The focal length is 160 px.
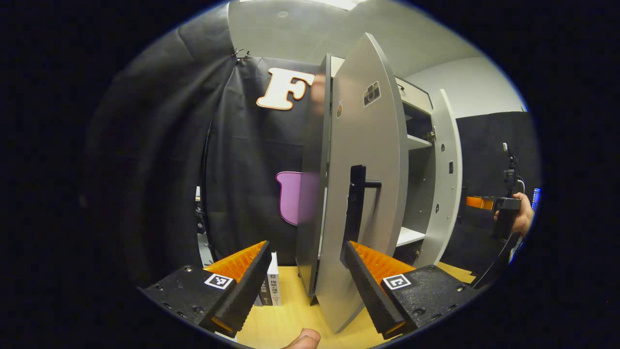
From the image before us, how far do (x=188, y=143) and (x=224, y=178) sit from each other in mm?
235

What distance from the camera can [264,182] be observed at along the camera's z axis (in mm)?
675

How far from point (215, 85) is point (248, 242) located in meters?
0.85

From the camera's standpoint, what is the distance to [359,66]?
20.7 centimetres

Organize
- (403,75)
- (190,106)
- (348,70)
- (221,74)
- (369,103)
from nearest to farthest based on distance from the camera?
1. (369,103)
2. (348,70)
3. (190,106)
4. (221,74)
5. (403,75)

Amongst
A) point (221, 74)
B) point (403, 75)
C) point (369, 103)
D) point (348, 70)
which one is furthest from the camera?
point (403, 75)

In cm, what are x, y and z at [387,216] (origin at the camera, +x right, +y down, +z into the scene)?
(8.3, 4.8, 14.5)

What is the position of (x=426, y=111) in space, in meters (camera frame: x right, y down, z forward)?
(0.499, -0.313, 0.456)

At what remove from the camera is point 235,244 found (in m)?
0.62

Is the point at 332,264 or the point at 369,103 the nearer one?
the point at 369,103

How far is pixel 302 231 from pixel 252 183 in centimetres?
32.5

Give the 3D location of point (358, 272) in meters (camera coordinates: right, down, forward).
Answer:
(0.038, 0.082, 0.093)

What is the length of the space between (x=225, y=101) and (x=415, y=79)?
7.922 feet

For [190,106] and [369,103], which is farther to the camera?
[190,106]

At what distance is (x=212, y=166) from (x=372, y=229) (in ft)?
2.08

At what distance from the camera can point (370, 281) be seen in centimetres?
7.0

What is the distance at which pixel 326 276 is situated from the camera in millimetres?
296

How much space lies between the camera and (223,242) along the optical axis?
567 mm

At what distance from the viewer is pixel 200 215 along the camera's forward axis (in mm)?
538

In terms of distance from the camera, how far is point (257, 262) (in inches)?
3.91

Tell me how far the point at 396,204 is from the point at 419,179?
592 millimetres

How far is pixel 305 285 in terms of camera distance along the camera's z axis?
15.95 inches
